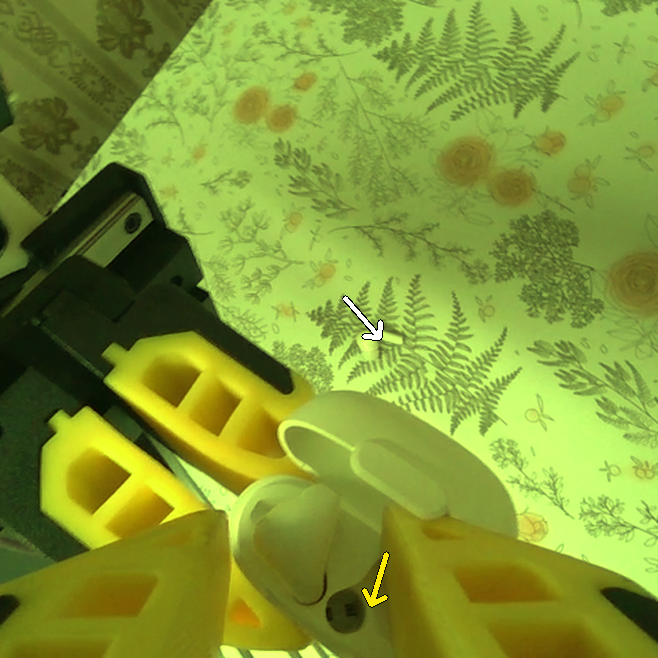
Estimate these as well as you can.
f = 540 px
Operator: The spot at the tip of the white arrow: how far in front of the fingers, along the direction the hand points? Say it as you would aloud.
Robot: Ten inches
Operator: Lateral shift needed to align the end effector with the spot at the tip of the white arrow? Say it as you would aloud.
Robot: Right two inches
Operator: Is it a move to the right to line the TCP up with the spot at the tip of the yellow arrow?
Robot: Yes
